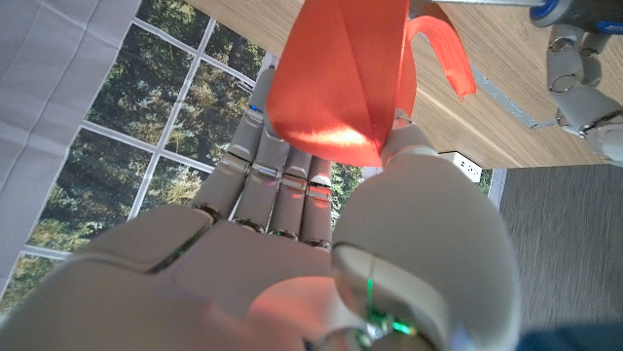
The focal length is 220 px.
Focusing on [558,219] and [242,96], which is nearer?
[242,96]

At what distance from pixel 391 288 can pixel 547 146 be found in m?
0.698

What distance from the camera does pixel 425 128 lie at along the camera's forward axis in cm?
59.3

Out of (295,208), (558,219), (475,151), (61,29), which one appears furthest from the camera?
(558,219)

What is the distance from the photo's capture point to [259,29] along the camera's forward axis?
0.442 m

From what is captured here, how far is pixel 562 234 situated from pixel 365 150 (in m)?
1.962

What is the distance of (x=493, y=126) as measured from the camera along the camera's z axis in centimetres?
49.5

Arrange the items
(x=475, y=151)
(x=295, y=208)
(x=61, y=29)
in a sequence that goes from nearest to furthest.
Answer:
(x=295, y=208) → (x=61, y=29) → (x=475, y=151)

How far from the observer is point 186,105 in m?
0.429

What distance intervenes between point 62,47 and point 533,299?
221.0 centimetres

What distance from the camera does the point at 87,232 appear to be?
368 millimetres

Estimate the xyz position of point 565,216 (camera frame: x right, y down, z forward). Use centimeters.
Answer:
(154.7, 19.4, 134.2)

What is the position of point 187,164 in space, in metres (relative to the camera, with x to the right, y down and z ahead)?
(-0.251, -0.034, 0.425)

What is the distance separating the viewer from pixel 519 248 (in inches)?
57.17

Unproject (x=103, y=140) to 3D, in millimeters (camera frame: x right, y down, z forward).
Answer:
(-368, -68, 376)

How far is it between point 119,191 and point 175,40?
0.942 feet

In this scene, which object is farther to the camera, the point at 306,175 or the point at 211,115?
the point at 211,115

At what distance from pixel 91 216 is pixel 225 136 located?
0.838 feet

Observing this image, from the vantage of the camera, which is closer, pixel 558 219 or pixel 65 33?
pixel 65 33

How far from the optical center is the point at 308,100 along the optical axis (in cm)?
9.6

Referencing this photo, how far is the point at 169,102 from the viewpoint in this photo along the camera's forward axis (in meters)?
0.418

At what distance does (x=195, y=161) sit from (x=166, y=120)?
8.6 centimetres

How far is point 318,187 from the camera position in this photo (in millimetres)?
122
